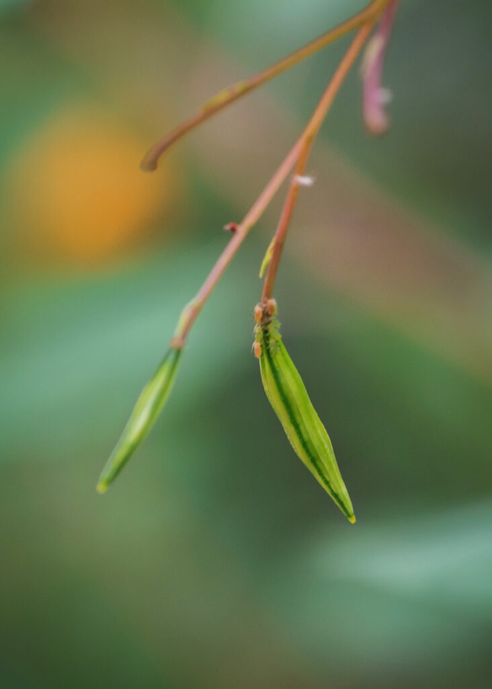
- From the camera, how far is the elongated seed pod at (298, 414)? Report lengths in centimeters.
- ~8.8 centimeters
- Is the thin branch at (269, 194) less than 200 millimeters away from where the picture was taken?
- yes
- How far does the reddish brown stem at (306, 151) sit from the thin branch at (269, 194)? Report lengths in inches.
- ~0.3 inches
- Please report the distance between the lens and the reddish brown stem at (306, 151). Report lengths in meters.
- ~0.091 meters
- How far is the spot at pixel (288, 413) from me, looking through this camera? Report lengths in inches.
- ~3.5 inches
